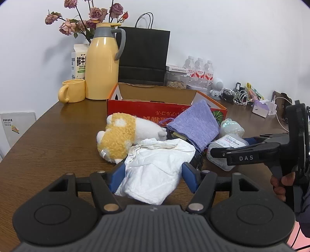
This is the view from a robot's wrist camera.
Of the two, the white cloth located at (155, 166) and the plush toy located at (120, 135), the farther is the plush toy.
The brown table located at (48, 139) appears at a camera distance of 10.6 in.
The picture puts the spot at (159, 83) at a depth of 27.0 in.
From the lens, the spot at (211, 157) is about 10.1 in away.
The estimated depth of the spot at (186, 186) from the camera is 8.3 in.
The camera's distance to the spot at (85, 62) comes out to 19.0 in.
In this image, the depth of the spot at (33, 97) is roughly 26.6 in.
